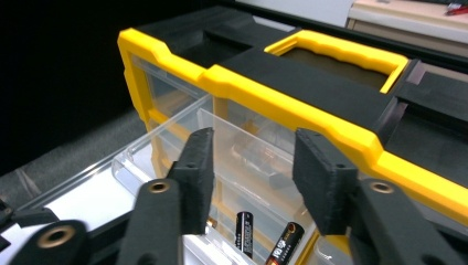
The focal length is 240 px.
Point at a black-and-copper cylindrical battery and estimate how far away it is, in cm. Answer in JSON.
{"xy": [286, 245], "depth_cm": 17.4}
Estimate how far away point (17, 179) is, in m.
1.27
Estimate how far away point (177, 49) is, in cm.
23.4
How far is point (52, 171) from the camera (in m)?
1.33
